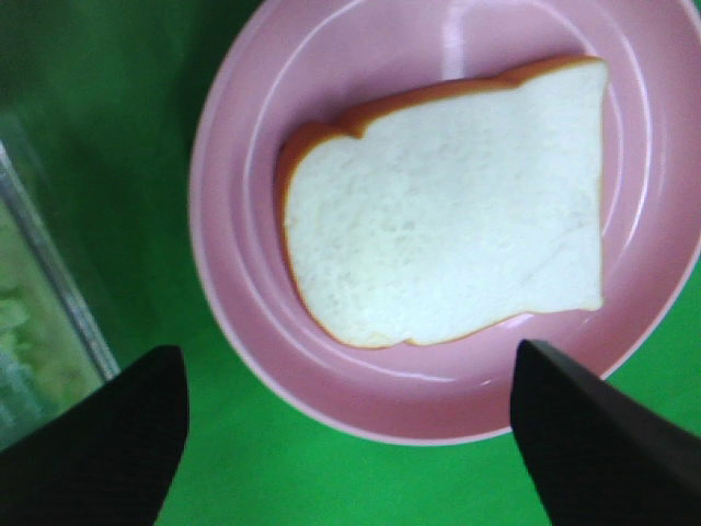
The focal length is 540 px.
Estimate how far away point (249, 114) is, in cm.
17.9
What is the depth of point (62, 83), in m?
0.18
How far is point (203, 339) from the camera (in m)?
0.22
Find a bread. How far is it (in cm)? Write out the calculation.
Position in the image: (439, 208)
Edges: (284, 245), (600, 178)
Span in pixels = √((600 − 284)² + (245 − 178)²) = 323 px
Real span ≈ 12.5 cm
Distance = focal length × real span ÷ span in pixels = 540 × 12.5 ÷ 323 = 20.9 cm
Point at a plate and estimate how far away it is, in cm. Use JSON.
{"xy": [308, 59], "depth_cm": 18.2}
